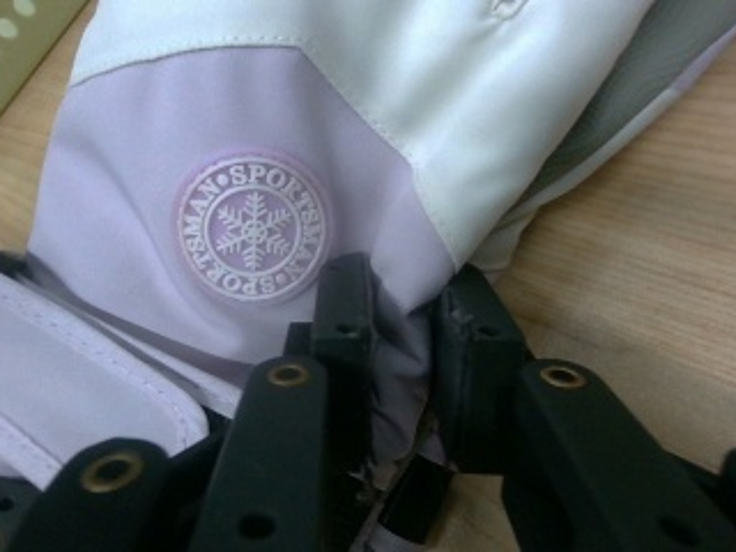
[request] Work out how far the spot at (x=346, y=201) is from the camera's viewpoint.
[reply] Roughly 97 mm.
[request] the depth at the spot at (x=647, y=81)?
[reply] It's roughly 103 mm from the lens.
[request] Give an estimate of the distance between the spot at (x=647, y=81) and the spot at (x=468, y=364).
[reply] Close to 72 mm.
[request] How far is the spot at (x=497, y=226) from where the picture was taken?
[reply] Approximately 111 mm.
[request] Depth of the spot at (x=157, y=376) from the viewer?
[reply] Around 94 mm.
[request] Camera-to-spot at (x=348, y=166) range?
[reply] Around 95 mm.
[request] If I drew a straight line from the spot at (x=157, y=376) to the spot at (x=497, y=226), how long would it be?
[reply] The distance is about 77 mm.
